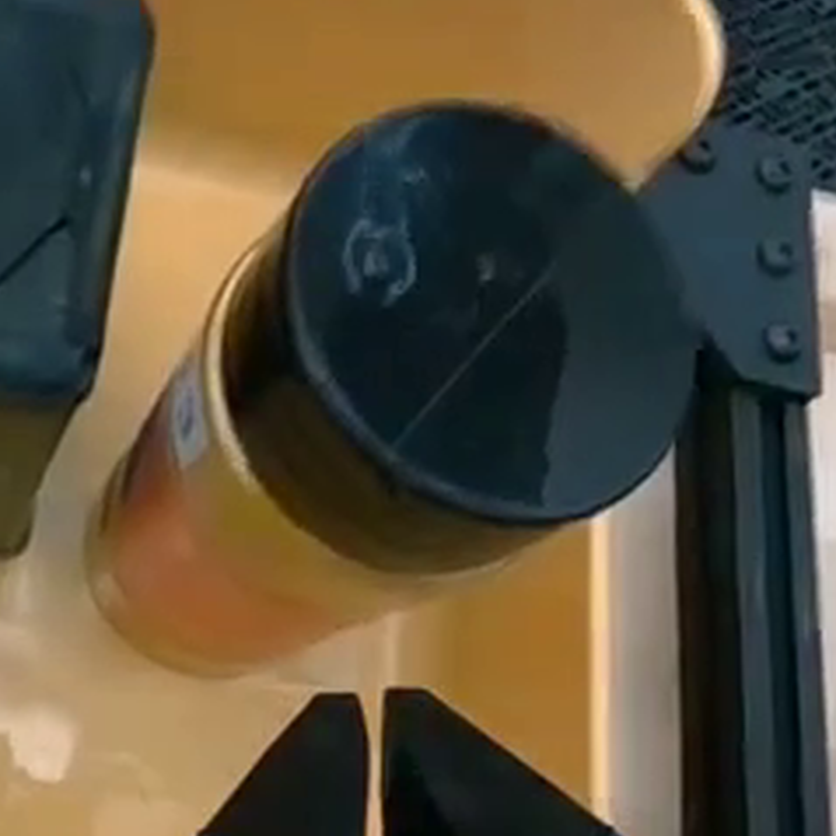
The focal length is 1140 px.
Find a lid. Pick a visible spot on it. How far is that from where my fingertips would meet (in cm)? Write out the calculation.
Where the fingertips would meet: pixel (366, 732), depth ≈ 10.9 cm
Lid: pixel (498, 337), depth ≈ 10.8 cm
Forward = object depth − fingertip depth = 10.8 − 10.9 = -0.1 cm
Right of the fingertips ≈ 1.2 cm
Down from the fingertips ≈ -3.8 cm
Distance = √(forward² + right² + down²) = √((-0.1)² + 1.2² + (-3.8)²) = 4.0 cm
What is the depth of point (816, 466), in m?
0.26
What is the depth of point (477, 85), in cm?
19.6
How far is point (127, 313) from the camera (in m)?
0.21
